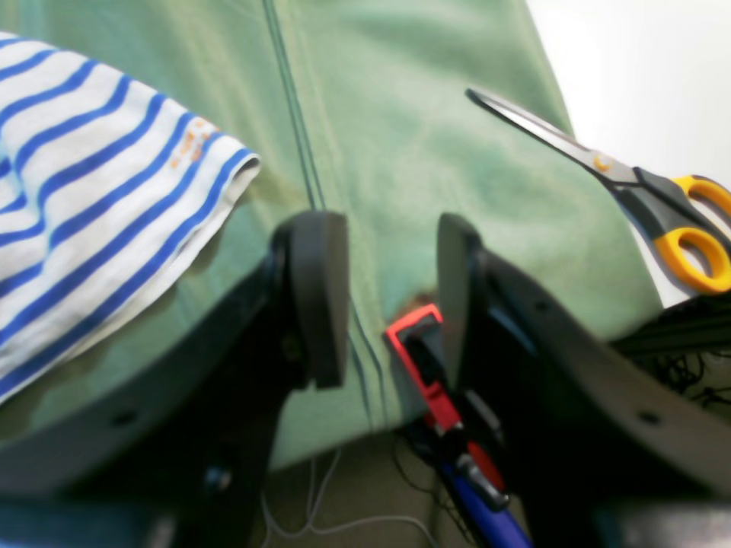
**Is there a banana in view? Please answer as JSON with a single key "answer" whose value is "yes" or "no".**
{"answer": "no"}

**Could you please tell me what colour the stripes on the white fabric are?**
Blue

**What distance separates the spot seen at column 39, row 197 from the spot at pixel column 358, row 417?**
Roughly 17.8 centimeters

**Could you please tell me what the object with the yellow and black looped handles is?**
It is a pair of scissors.

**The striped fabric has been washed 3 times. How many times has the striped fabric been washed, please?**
3 times

